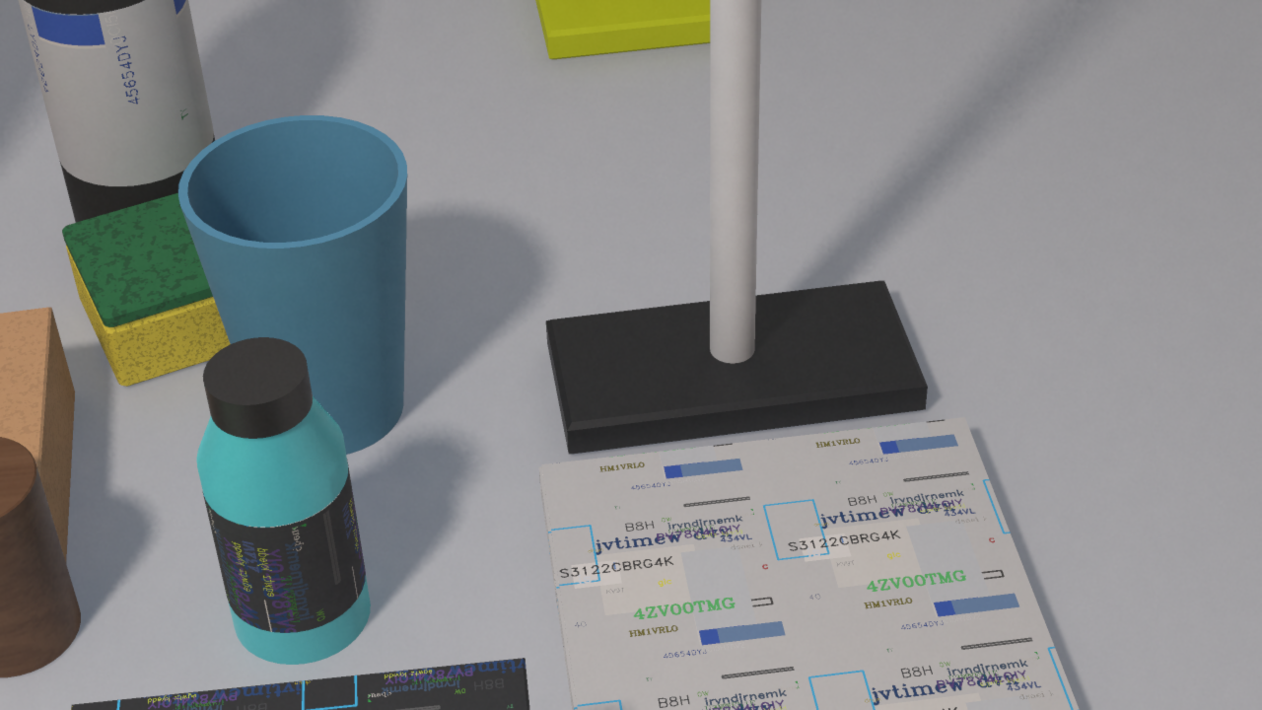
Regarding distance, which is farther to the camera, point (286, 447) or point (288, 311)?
point (288, 311)

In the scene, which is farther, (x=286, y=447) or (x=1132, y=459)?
(x=1132, y=459)

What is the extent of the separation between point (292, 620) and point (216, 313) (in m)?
0.156

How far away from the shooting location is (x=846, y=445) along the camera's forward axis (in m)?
0.681

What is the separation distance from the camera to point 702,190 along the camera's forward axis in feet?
2.681

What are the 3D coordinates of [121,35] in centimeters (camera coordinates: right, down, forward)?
(-18.3, -11.5, 72.0)

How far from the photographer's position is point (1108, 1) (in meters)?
0.922

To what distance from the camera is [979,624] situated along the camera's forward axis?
0.618 m

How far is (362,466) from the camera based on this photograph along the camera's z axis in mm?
698

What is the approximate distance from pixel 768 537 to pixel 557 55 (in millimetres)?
320

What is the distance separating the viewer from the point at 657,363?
713mm

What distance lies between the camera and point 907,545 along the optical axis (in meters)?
0.644

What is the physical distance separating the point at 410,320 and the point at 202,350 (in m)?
0.078

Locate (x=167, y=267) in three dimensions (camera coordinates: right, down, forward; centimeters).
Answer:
(-16.9, -3.2, 73.0)

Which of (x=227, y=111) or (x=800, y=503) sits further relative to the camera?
(x=227, y=111)

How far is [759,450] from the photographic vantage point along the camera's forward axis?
2.232ft

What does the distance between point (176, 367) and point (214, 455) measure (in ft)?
0.522

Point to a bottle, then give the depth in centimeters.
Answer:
[280, 506], 58.6 centimeters
